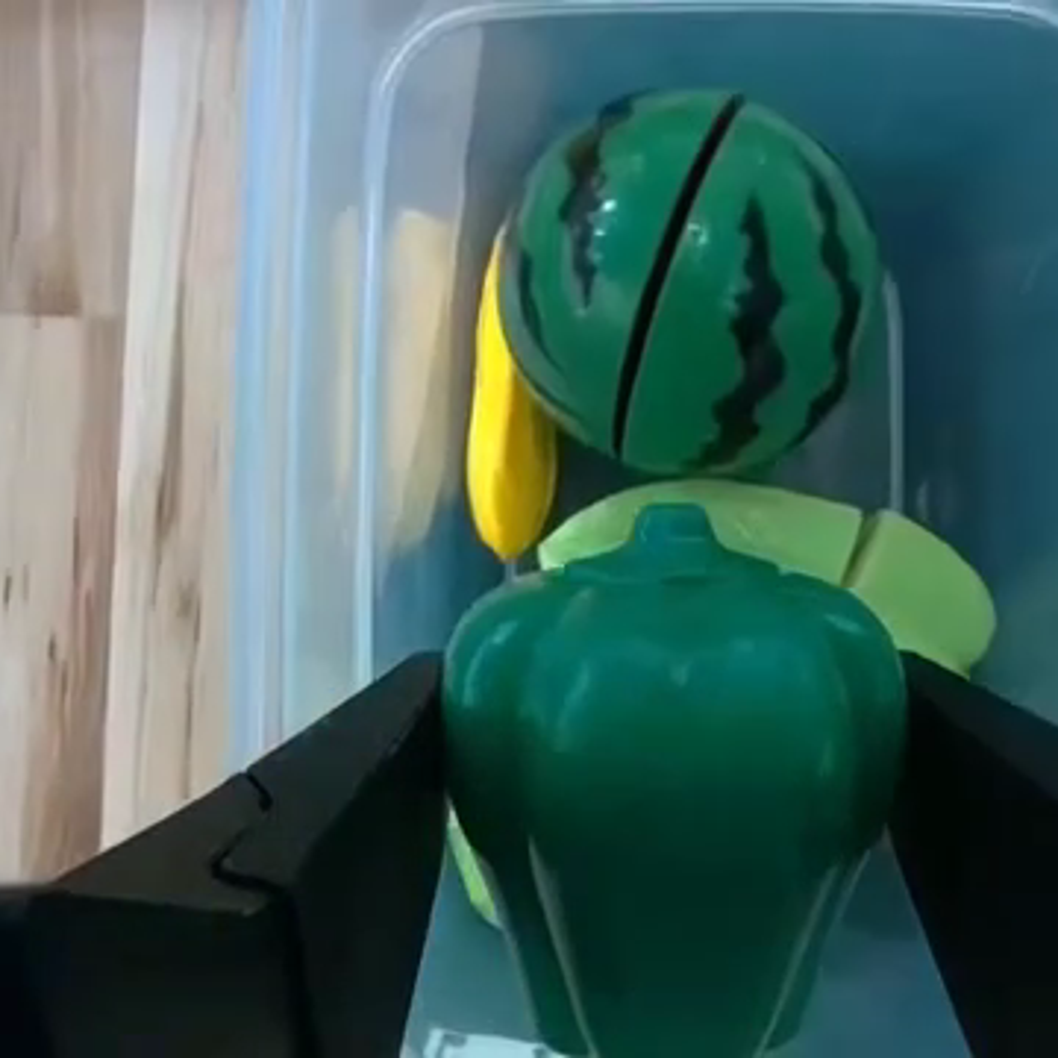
(1) If the camera had to dodge the striped watermelon, which way should it dodge, left or right?
[A] left [B] right
Solution: A
(2) If two balls were rolled at equal speed straight from the camera, one to the glossy green plastic pepper at x=677, y=695 and one to the striped watermelon, which object would be hit later, the striped watermelon or the glossy green plastic pepper at x=677, y=695?
[A] the glossy green plastic pepper [B] the striped watermelon
Solution: B
